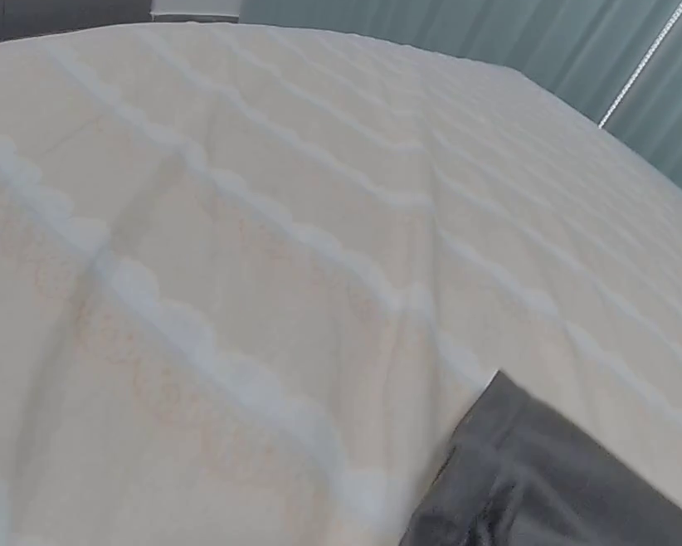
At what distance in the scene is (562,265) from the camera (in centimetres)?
26.8

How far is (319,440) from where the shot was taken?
0.124 m

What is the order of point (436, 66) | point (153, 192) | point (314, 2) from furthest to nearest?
point (314, 2), point (436, 66), point (153, 192)

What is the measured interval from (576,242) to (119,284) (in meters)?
0.308

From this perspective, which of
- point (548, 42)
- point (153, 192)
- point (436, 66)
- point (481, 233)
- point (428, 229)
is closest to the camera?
point (153, 192)

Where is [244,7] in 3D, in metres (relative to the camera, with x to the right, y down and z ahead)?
(-0.508, -1.290, 2.004)

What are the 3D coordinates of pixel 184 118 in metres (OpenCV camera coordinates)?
(-0.094, -0.093, 0.256)

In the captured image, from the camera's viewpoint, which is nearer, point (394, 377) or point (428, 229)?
point (394, 377)

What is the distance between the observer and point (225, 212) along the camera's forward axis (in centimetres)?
19.7

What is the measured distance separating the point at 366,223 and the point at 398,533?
0.505 feet

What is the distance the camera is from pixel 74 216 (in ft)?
0.546

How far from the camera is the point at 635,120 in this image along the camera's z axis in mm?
1224

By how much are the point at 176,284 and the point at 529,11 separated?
1.627m

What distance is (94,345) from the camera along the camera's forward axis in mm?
127

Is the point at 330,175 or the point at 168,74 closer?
the point at 330,175

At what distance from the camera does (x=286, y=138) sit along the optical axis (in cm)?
27.8

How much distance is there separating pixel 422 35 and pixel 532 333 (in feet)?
5.525

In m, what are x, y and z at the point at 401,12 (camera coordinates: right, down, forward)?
(0.194, -1.028, 1.589)

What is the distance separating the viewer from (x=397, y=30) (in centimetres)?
162.7

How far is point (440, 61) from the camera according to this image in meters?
0.717

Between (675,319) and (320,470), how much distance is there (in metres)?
0.318

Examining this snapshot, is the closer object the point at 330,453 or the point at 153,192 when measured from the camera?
the point at 330,453

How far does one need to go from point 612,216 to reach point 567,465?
0.379 meters
